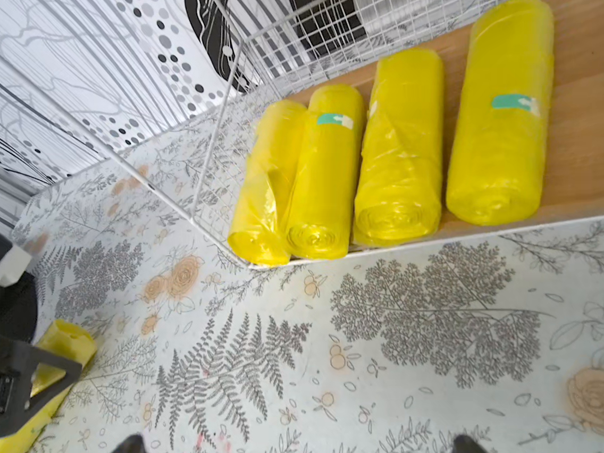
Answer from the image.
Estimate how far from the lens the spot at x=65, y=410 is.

354mm.

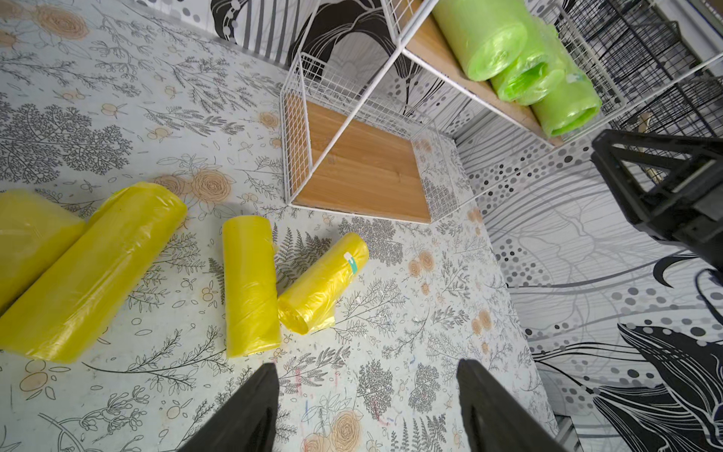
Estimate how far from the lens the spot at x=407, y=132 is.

618mm.

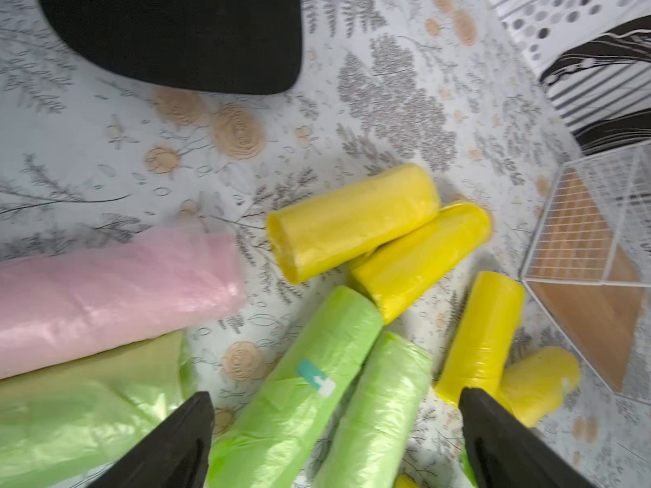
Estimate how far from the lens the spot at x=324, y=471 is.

207mm.

